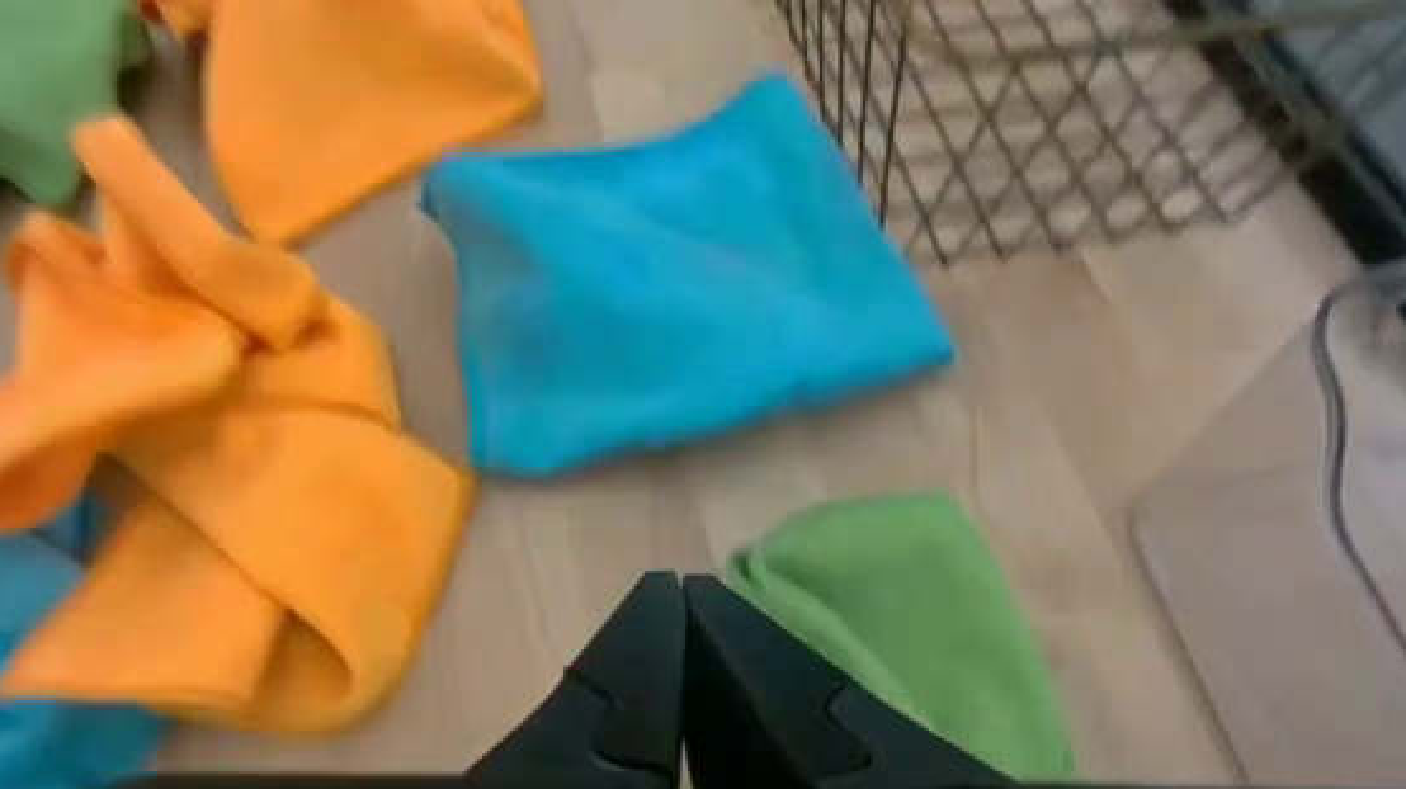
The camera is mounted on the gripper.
For the blue towel @ column 691, row 290 to end up at the orange cloth @ column 201, row 369, does it shift right or left?
=> left
Pretend the robot grabs the green towel @ column 871, row 574 and brings it to the orange cloth @ column 201, row 369. Does the gripper carry it left or right in the frame?
=> left
Is the blue towel @ column 691, row 290 over 0.4 metres wide? (Y/N)
=> N
Starting at the green towel @ column 871, row 574 in the picture, would you move down or up to reach the orange cloth @ column 201, row 369?
=> up
